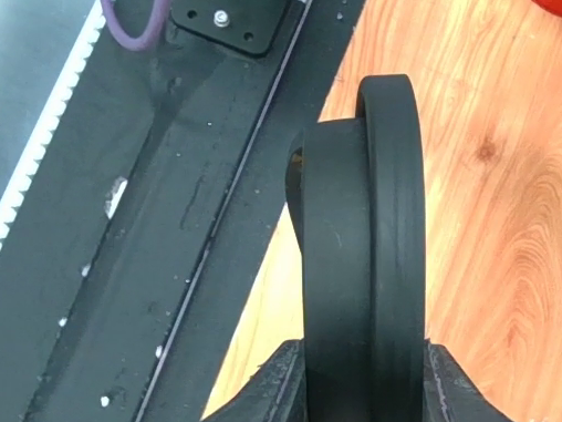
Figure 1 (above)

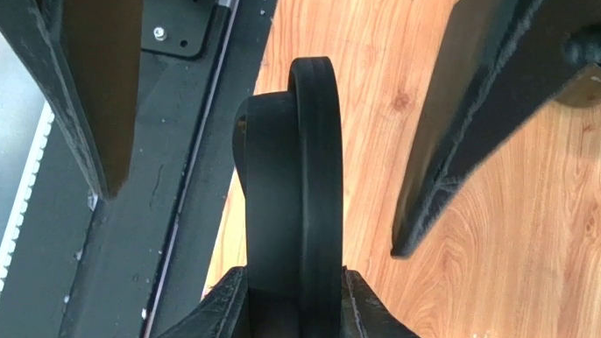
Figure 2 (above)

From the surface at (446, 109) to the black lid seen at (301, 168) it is 33 mm.
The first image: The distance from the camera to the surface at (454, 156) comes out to 490 mm.
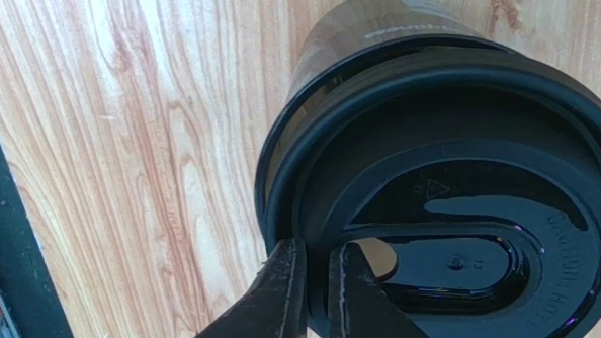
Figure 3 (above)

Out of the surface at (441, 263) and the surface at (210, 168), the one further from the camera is the surface at (210, 168).
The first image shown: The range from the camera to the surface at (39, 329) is 457 mm.
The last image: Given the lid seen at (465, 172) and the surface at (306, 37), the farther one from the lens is the surface at (306, 37).
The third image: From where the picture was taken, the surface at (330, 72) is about 152 mm away.
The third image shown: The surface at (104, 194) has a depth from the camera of 282 mm.
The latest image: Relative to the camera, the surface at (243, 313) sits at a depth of 98 mm.
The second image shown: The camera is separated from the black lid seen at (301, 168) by 125 mm.
